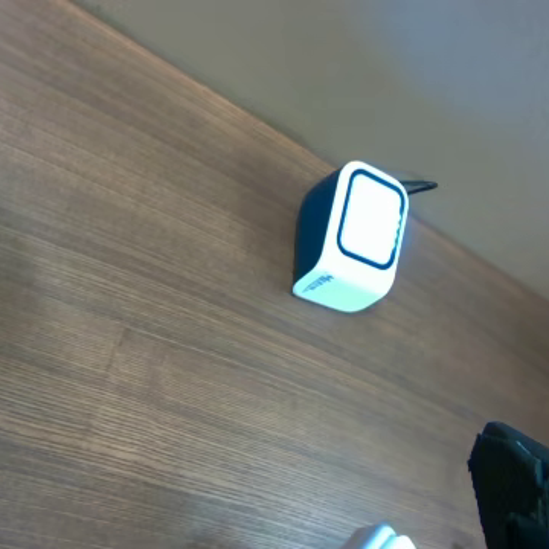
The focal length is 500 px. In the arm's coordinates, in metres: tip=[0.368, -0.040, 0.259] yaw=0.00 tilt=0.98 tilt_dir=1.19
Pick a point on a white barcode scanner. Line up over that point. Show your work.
White barcode scanner: pixel (356, 205)
Where the gripper would land: (12, 480)
Error right in the image ≈ 0.243 m
Error up in the image ≈ 0.239 m
Image right, in the arm's axes = (cos(yaw), sin(yaw)) = (cos(0.00), sin(0.00)) = (1.000, 0.000)
Image up, in the arm's axes = (-sin(yaw), cos(yaw)) = (0.000, 1.000)
Move = error right * image right + error up * image up = 0.243 * (1.000, 0.000) + 0.239 * (0.000, 1.000) = (0.243, 0.239) m
New position = tip + move = (0.368, -0.040) + (0.243, 0.239) = (0.611, 0.199) m
Length of the move = sqrt(0.243^2 + 0.239^2) = 0.341 m
Already lined up (within 0.02 m)? 0.341 >= 0.02, so no
